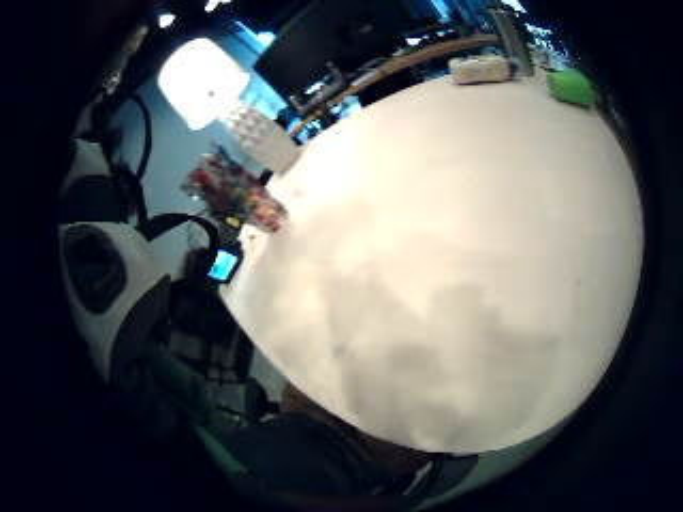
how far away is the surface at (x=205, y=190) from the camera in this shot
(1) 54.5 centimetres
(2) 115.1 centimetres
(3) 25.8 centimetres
(3)
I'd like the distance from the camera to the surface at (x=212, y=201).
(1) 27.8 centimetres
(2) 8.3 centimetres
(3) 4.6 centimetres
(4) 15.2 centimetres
(1)
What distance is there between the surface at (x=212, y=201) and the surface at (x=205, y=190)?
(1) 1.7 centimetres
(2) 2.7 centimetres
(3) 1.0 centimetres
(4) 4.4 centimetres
(2)
